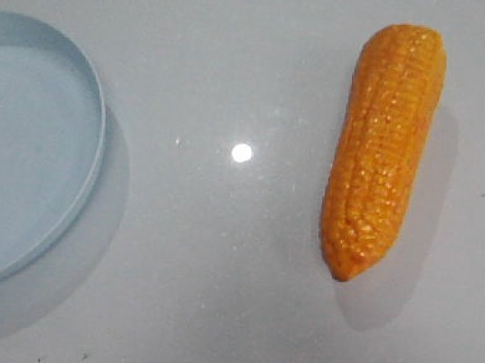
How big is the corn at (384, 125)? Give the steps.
True span ≈ 12.9 cm
Edge pixels: (341, 280), (413, 27)
Span in the image = sqrt((413 - 341)^2 + (280 - 27)^2) = 263 px
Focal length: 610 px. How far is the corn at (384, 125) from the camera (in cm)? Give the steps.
Distance from the camera = focal length * true span / span in the image = 610 * 12.9 / 263 = 29.9 cm
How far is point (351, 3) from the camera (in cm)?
36.6
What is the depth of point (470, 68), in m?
0.338
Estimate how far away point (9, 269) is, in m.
0.319
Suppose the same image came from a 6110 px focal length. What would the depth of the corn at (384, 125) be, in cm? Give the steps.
Distance from the camera = focal length * true span / span in the image = 6110 * 12.9 / 263 = 299.7 cm
